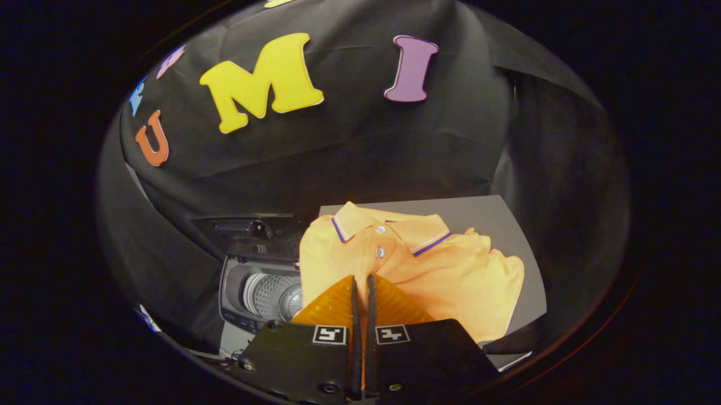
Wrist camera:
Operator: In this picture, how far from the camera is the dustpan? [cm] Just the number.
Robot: not in frame
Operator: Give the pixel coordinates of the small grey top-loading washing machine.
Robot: [236, 298]
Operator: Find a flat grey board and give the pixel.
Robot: [507, 219]
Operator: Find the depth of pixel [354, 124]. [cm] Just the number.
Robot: 50.5
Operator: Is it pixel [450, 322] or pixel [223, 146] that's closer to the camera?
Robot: pixel [450, 322]
